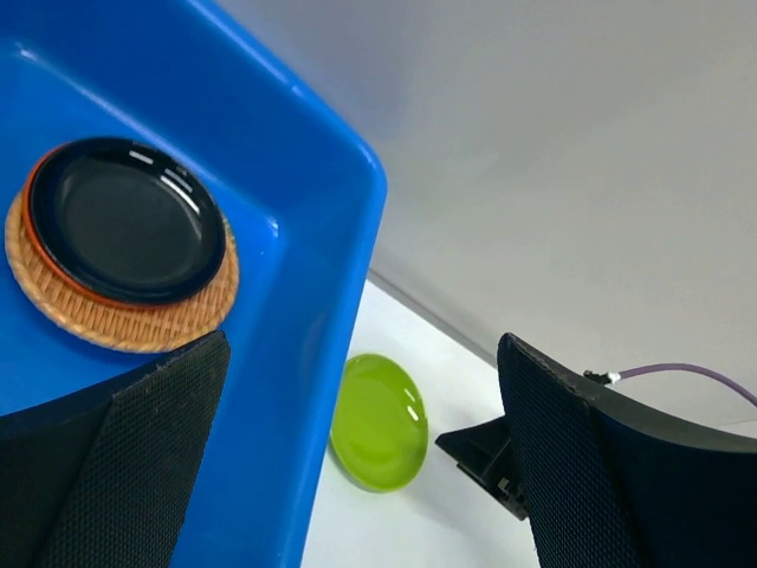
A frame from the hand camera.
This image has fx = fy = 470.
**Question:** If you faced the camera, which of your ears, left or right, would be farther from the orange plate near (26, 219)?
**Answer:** Left.

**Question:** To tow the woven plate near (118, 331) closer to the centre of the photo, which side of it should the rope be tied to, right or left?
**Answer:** Right.

